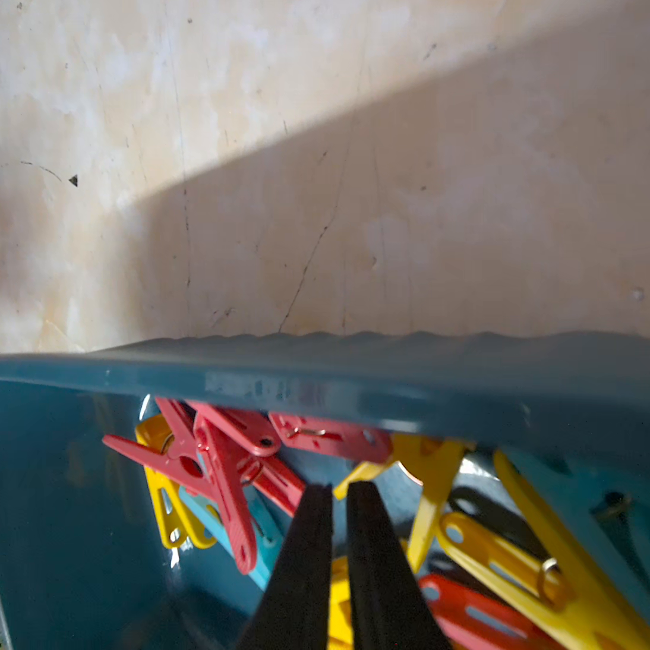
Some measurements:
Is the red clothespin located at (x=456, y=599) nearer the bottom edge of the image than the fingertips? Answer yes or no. Yes.
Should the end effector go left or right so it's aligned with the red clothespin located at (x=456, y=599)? I'd say right.
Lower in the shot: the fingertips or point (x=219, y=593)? Point (x=219, y=593) is lower in the shot.
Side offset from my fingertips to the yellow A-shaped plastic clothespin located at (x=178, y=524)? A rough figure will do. Best guess: 0.07 metres left.
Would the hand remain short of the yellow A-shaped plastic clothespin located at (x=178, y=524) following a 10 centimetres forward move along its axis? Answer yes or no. no
